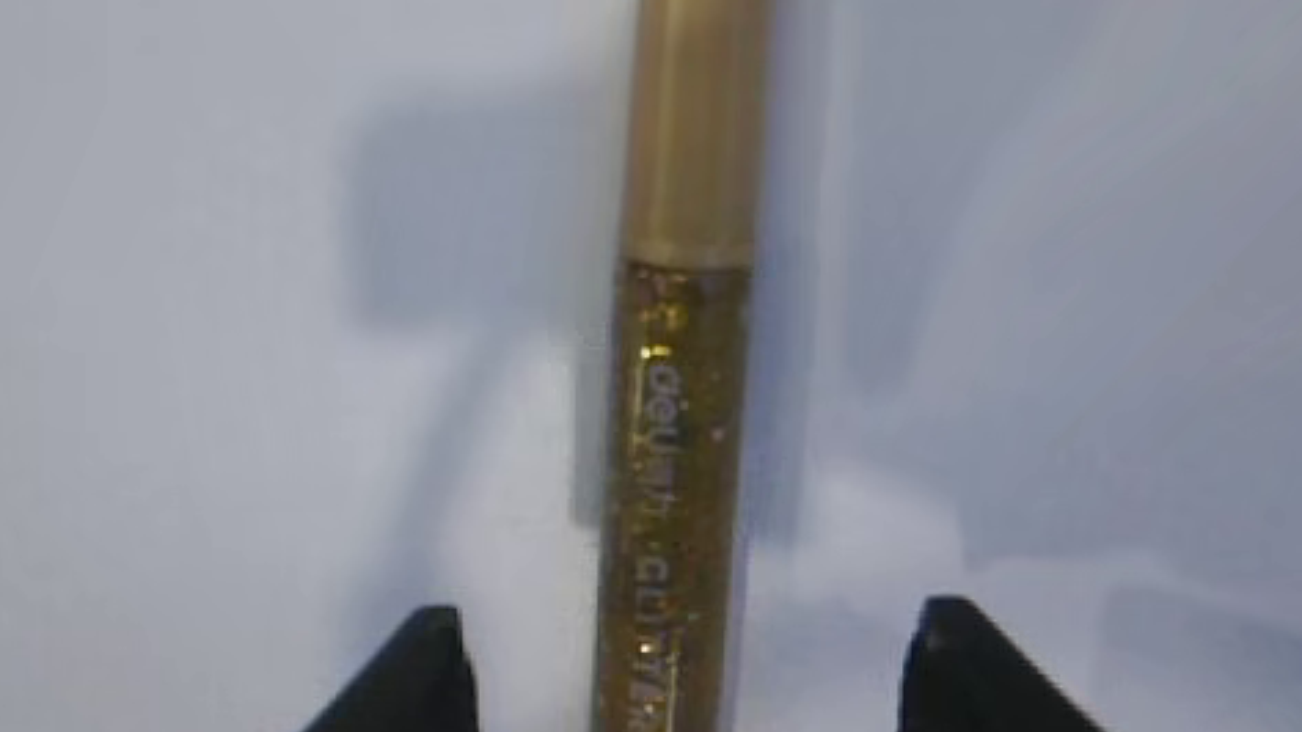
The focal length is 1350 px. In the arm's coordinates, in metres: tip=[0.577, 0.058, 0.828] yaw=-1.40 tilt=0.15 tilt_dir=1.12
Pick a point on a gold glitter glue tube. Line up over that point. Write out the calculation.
Gold glitter glue tube: pixel (675, 579)
Going straight down, the gripper lands at: (697, 557)
Error right in the image ≈ -0.002 m
Error up in the image ≈ -0.002 m
Image right, in the arm's axes = (cos(yaw), sin(yaw)) = (cos(-1.40), sin(-1.40)) = (0.170, -0.985)
Image up, in the arm's axes = (-sin(yaw), cos(yaw)) = (0.985, 0.170)
Move = error right × image right + error up × image up = -0.002 × (0.170, -0.985) + (-0.002) × (0.985, 0.170) = (-0.002, 0.002) m
New position = tip + move = (0.577, 0.058) + (-0.002, 0.002) = (0.575, 0.060) m
Distance to move = √((-0.002)² + 0.002²) = 0.003 m
Lined up before the move (within 0.02 m)? 0.003 < 0.02, so yes
